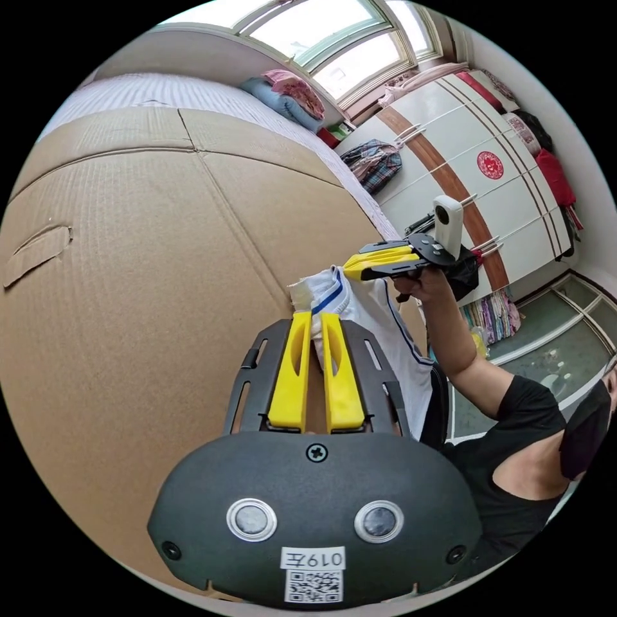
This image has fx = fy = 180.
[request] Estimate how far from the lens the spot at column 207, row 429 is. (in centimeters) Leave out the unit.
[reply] 14.4
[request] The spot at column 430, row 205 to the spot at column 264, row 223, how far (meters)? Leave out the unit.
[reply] 2.882
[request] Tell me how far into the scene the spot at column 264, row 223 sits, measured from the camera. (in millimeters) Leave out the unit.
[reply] 324
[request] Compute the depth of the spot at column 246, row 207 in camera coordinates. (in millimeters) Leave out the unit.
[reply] 308
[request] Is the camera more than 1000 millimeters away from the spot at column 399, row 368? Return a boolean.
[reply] false
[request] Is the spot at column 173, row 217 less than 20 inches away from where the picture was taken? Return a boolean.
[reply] true
